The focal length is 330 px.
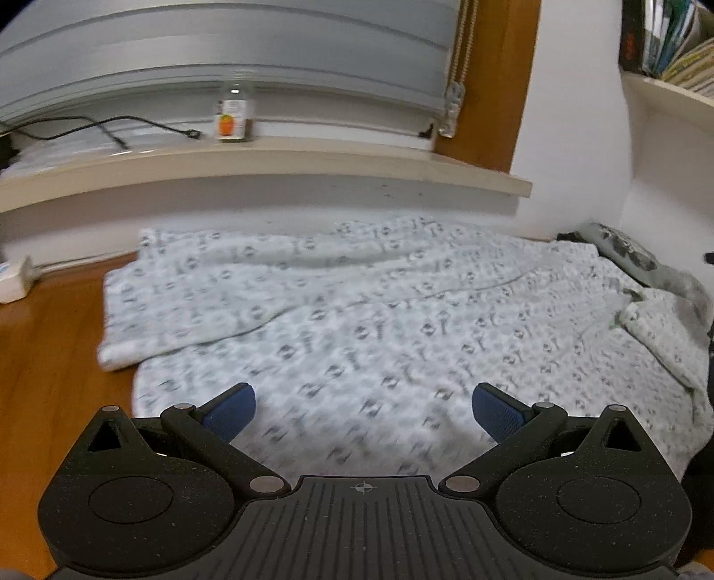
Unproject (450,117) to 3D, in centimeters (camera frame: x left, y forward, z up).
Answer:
(-13.1, 43.9, 28.1)

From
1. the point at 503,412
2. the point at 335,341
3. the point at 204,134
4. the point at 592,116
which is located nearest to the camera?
the point at 503,412

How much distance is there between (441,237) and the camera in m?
0.419

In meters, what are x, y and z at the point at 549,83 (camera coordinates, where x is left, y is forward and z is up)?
(-0.313, 0.411, 0.372)

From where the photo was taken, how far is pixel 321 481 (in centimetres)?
6.1

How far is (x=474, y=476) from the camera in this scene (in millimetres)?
61

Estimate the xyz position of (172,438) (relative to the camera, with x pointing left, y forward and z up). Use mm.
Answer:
(54, 77, -38)

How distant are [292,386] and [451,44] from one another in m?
0.526

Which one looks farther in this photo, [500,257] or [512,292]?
[500,257]

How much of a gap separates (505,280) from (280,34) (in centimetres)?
40.7

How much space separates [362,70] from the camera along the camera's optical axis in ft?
1.227

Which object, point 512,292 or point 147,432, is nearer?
point 147,432

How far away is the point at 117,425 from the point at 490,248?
1.460 feet

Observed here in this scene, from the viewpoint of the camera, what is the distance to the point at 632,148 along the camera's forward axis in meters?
0.617

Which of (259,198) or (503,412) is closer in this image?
(503,412)

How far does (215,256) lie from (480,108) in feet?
1.357

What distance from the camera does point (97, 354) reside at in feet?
0.585

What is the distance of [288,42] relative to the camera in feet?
1.030

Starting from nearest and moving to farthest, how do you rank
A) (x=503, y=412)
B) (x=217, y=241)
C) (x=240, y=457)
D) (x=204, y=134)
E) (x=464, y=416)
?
(x=240, y=457), (x=503, y=412), (x=464, y=416), (x=217, y=241), (x=204, y=134)

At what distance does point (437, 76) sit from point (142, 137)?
0.422 m

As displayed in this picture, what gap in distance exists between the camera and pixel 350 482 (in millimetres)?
61

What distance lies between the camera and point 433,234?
0.422 m

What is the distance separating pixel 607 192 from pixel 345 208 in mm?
714
